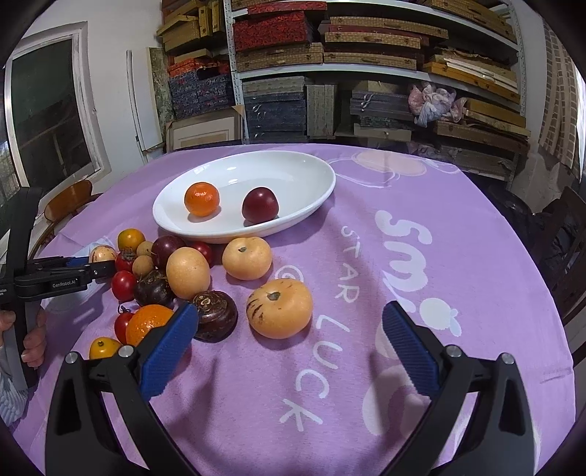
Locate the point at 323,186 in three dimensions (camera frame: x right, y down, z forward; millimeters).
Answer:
(44, -70, 280)

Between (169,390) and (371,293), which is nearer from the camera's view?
(169,390)

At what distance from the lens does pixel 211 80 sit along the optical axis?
120.1 cm

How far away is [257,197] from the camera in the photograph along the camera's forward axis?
0.752 feet

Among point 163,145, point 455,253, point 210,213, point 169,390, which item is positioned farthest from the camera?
point 163,145

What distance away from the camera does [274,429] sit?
0.101 metres

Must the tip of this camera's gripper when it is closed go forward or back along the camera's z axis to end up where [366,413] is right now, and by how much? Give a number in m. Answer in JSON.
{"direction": "back", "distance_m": 0.027}

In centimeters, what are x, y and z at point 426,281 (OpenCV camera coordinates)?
(12.5, 3.7, 17.6)

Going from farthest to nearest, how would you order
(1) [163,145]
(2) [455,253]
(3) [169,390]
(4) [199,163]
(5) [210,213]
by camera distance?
(1) [163,145]
(4) [199,163]
(5) [210,213]
(2) [455,253]
(3) [169,390]

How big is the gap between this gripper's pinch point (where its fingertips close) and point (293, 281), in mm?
30

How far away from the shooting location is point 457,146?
940 millimetres

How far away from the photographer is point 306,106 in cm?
118.0

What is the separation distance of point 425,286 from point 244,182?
0.302m

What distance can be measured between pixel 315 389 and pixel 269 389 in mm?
29

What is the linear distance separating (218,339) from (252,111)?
1.446 meters

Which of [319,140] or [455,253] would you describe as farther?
[319,140]

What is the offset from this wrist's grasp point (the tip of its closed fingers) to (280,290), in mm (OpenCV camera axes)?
(-7, -3, 21)

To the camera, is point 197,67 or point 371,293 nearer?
point 371,293

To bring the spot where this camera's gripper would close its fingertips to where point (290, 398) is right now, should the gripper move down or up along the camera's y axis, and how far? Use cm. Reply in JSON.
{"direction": "down", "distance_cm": 6.3}

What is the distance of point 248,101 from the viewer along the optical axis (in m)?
1.224

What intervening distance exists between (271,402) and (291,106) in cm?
141.7

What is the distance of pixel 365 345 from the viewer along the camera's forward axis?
5.45 inches

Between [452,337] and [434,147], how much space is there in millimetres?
1275

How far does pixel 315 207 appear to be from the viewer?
224 mm

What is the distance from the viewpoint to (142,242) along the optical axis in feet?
0.733

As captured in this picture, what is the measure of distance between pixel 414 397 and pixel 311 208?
0.188 metres

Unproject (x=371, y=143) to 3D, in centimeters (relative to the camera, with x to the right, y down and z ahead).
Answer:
(48.2, -57.3, 117.2)
